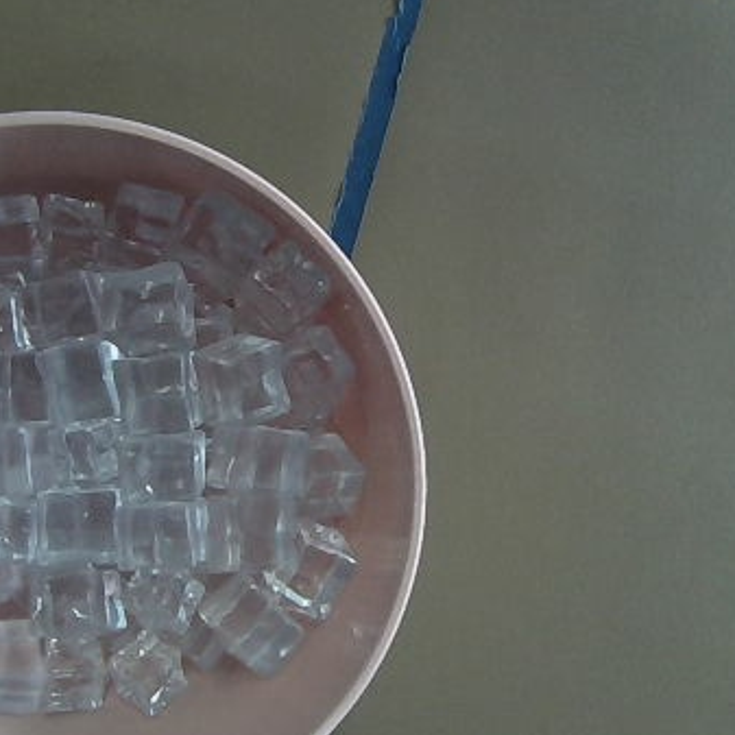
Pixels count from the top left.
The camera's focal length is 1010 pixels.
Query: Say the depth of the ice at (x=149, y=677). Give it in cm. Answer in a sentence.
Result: The depth of the ice at (x=149, y=677) is 33 cm.
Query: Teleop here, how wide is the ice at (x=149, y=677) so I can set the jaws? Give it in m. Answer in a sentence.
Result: The physical width of the ice at (x=149, y=677) comes out to 0.02 m.
